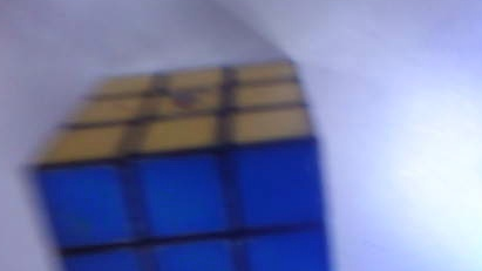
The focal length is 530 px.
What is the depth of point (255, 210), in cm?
10.6
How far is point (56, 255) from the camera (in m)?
0.11
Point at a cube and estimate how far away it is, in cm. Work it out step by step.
Location: (178, 180)
Opposite edges: (54, 240), (324, 211)
Apparent size = sqrt((324 - 54)^2 + (240 - 211)^2) = 272 px
True size: about 5.5 cm
Distance from the camera = focal length * true size / apparent size = 530 * 5.5 / 272 = 10.7 cm
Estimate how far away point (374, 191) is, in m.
0.17
